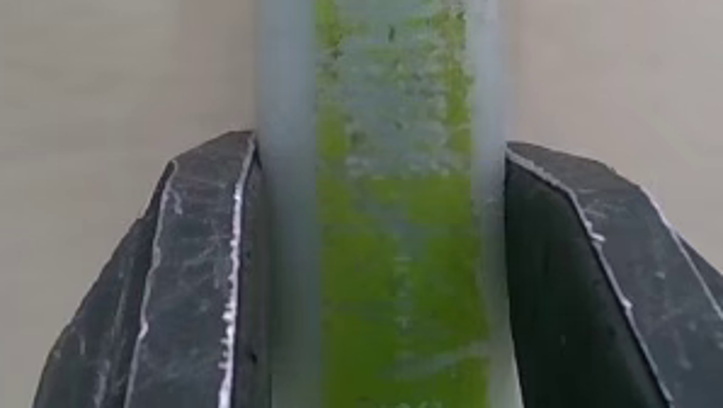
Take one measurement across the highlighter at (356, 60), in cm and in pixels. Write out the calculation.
Real size ≈ 2.3 cm
Endpoints: (260, 64), (498, 55)
Size in the image = √((498 - 260)² + (64 - 55)²) = 238 px
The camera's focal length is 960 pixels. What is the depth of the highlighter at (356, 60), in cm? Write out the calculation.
Distance = focal length · real size / size in the image = 960 · 2.3 / 238 = 9.3 cm
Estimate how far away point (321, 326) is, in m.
0.089
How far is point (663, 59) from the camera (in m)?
0.116
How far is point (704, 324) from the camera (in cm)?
6.6
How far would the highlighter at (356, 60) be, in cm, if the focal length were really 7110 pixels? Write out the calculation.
Distance = focal length · real size / size in the image = 7110 · 2.3 / 238 = 68.7 cm
